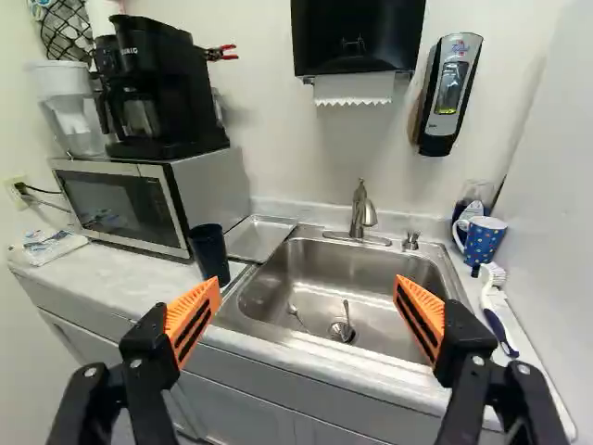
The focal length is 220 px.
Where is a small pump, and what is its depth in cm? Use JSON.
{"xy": [454, 56], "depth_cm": 54.3}
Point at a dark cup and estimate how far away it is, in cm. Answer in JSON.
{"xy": [207, 238], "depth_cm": 54.3}
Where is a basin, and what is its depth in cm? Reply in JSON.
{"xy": [313, 273], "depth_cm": 90.6}
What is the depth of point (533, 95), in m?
0.59
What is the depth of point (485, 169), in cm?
71.7
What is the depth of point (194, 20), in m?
0.77
